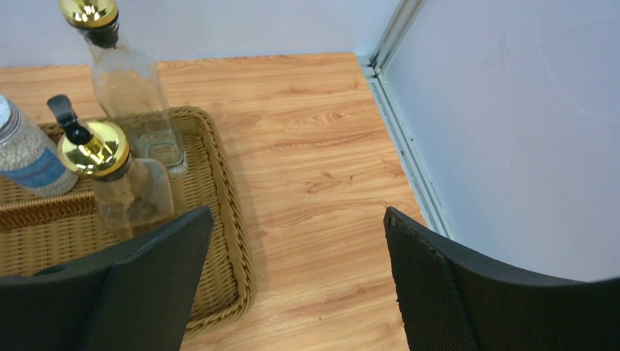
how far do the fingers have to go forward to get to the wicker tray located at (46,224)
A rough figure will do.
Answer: 0.12 metres
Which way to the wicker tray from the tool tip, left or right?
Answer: left
